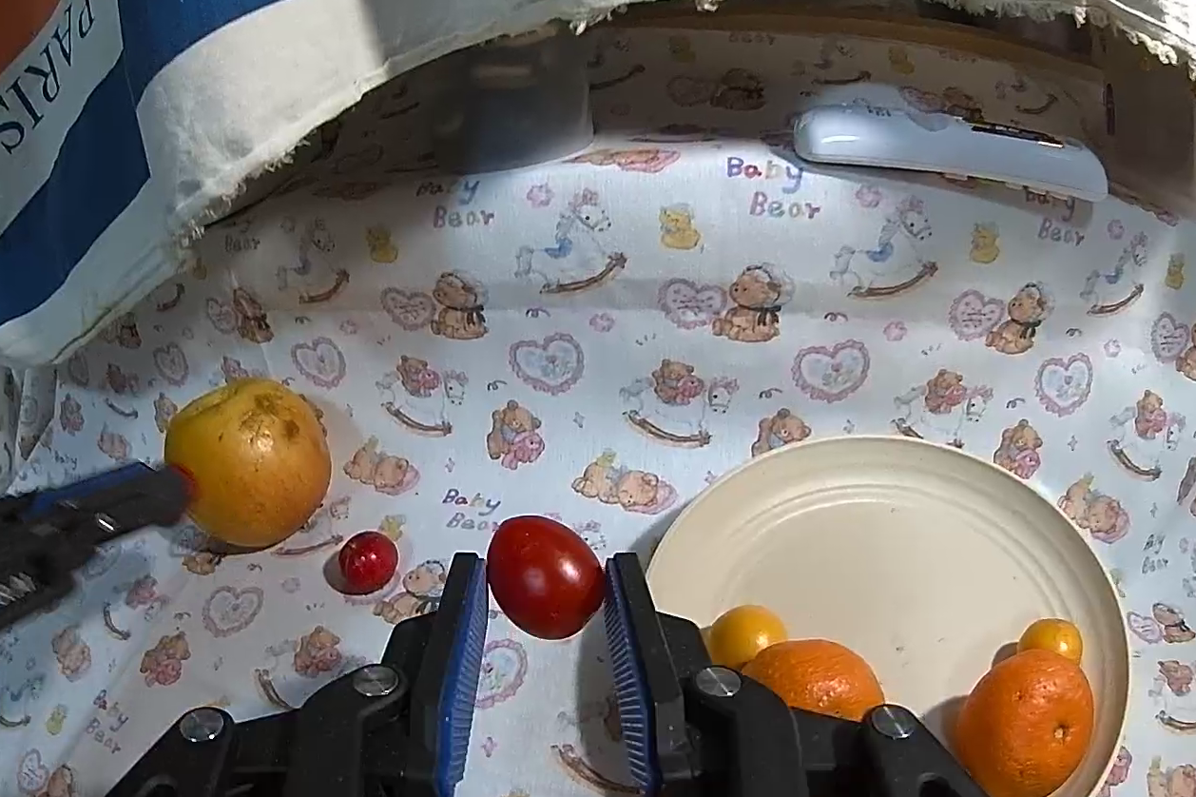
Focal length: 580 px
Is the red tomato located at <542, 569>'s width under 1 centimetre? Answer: nope
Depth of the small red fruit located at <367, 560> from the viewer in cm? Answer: 23.6
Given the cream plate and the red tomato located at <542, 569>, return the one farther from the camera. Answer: cream plate
